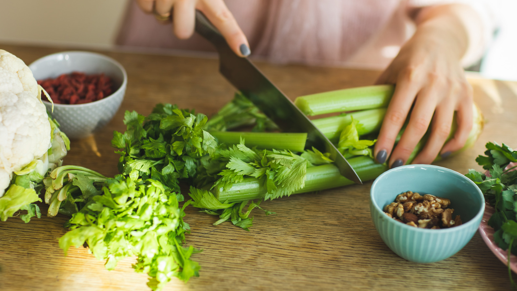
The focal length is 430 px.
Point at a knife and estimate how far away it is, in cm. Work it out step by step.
Pixel: (268, 95)
Edges: (195, 24), (361, 183)
Span in pixels = sqrt((361 - 195)**2 + (183 - 24)**2) = 230 px
Actual span ~ 25.9 cm
Depth = focal length * actual span / span in pixels = 430 * 25.9 / 230 = 48.4 cm
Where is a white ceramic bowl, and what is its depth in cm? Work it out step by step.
Pixel: (86, 111)
Edges: (62, 52), (101, 127)
Span in pixels = sqrt((101 - 62)**2 + (127 - 52)**2) = 85 px
Actual span ~ 9.3 cm
Depth = focal length * actual span / span in pixels = 430 * 9.3 / 85 = 47.0 cm
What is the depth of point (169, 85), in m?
0.599
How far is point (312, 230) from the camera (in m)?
0.403
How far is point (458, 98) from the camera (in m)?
0.460
